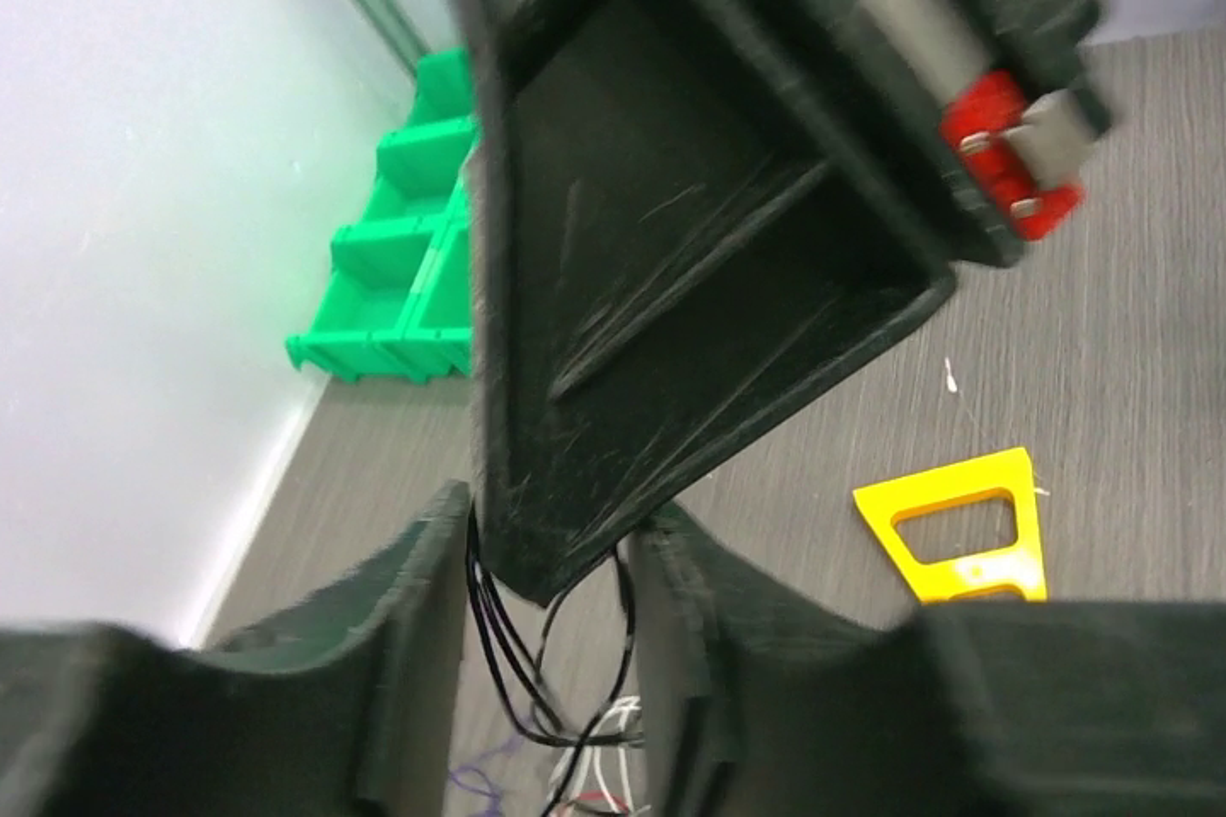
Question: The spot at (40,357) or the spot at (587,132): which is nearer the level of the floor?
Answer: spot at (40,357)

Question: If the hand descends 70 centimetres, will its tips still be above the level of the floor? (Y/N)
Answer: N.

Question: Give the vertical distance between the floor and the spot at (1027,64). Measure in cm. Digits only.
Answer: 39.2

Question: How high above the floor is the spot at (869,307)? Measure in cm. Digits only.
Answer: 36.8

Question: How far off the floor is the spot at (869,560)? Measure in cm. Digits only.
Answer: 0.0

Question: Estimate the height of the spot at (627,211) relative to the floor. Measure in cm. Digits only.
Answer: 38.9

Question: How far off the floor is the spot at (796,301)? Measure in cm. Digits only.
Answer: 36.8

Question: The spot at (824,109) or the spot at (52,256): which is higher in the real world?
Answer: spot at (824,109)

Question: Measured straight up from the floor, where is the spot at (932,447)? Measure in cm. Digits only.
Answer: 0.0

